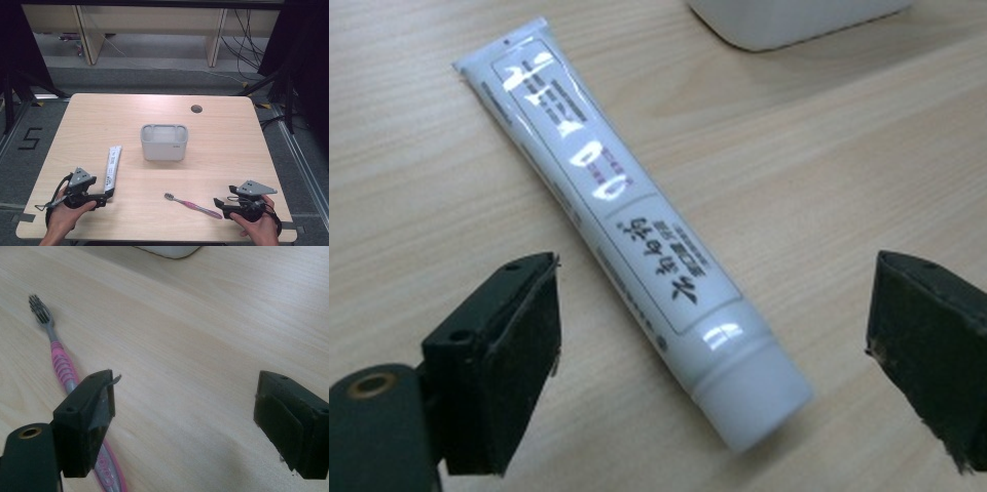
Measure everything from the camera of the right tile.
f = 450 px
depth reading for the point at (x=461, y=468) (cm) = 6.9
depth reading for the tube @ (x=629, y=224) (cm) = 13.6
depth reading for the point at (x=611, y=373) (cm) = 13.7
depth reading for the point at (x=469, y=56) (cm) = 20.1
depth reading for the point at (x=684, y=280) (cm) = 12.4
depth reading for the point at (x=868, y=255) (cm) = 16.7
camera-to-point at (x=467, y=342) distance (cm) = 6.3
the point at (x=881, y=154) distance to camera (cm) = 19.7
